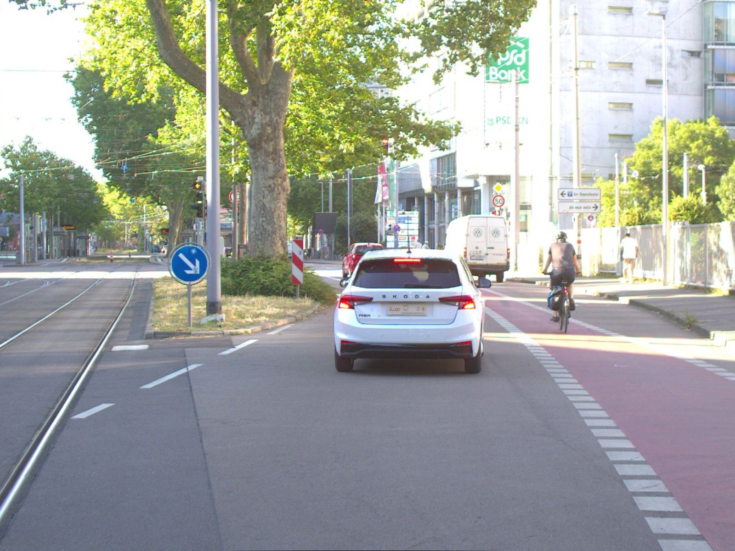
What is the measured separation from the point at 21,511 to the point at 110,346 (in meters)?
14.5

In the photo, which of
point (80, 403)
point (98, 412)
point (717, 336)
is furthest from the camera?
point (717, 336)

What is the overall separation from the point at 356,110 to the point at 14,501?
1430 inches

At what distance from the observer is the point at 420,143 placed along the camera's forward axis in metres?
49.2

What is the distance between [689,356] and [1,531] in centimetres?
1509

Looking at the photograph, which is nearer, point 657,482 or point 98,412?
point 657,482

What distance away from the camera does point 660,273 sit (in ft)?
185

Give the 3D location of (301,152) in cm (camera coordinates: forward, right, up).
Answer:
(4618, -195, 360)

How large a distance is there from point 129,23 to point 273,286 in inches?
880

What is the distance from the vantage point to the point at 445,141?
1868 inches

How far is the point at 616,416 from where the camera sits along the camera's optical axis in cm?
1409

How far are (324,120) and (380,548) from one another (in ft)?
119

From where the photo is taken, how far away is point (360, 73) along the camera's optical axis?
164 ft

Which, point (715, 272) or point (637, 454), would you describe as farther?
point (715, 272)

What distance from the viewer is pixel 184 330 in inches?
973

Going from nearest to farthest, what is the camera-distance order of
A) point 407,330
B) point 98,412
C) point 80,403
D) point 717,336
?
1. point 98,412
2. point 80,403
3. point 407,330
4. point 717,336

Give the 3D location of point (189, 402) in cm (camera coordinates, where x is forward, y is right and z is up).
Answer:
(1495, -169, -119)

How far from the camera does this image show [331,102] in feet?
147

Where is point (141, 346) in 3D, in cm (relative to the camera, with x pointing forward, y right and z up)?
(2293, -330, -103)

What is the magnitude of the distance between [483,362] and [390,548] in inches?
388

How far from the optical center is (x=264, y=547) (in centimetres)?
791

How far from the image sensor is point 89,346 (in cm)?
2305

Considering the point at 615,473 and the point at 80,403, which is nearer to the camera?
the point at 615,473
